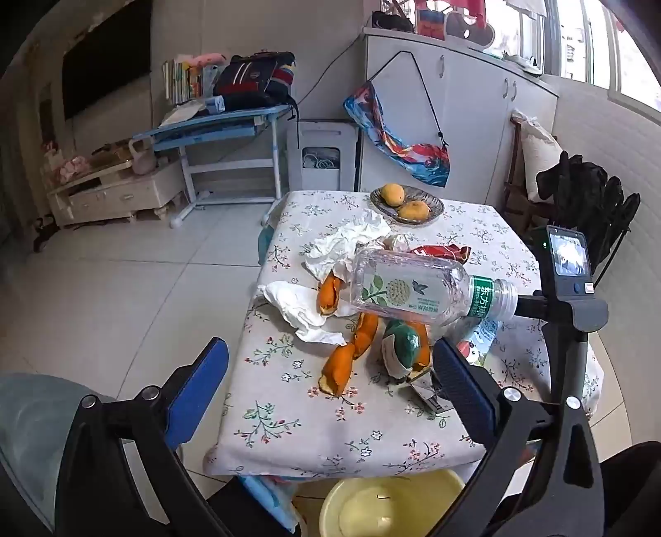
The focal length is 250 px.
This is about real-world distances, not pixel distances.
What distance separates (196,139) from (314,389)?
113.9 centimetres

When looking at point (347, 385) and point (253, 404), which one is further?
point (347, 385)

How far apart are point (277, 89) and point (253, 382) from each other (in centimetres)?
106.8

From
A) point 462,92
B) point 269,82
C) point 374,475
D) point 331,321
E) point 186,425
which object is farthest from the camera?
point 462,92

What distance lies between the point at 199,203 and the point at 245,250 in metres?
0.630

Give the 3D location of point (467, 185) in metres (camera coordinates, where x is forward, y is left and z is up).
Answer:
(1.241, -0.786, 0.468)

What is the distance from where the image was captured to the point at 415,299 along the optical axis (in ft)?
0.680

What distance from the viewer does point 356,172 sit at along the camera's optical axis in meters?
1.277

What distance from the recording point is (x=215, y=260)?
1.037 metres

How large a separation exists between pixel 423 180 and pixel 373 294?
1164 millimetres

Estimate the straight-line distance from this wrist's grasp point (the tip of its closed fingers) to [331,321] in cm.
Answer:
15.1

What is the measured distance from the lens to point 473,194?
4.171 ft

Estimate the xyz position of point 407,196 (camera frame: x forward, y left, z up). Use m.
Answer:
(0.498, -0.163, 0.148)

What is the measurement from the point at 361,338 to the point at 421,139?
3.910 ft

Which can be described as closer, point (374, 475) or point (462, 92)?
point (374, 475)

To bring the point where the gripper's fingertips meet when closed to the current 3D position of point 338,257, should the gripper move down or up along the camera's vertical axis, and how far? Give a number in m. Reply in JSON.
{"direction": "up", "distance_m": 0.049}

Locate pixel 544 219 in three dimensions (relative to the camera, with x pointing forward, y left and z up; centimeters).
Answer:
(101.8, -119.5, 27.2)

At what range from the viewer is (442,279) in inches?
7.82

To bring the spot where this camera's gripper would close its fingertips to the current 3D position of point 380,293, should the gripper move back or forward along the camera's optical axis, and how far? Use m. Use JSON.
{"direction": "forward", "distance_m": 0.088}

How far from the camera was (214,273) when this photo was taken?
969mm

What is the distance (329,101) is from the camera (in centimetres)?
118.9

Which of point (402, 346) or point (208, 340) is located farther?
point (208, 340)

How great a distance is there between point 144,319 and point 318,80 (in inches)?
55.69

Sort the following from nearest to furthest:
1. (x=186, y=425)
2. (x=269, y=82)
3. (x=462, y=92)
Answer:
(x=186, y=425), (x=269, y=82), (x=462, y=92)

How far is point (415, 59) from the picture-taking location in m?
0.833

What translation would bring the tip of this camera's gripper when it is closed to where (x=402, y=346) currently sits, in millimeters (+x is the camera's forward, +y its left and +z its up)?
(57, -58, -26)

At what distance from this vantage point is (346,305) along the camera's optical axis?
29.5cm
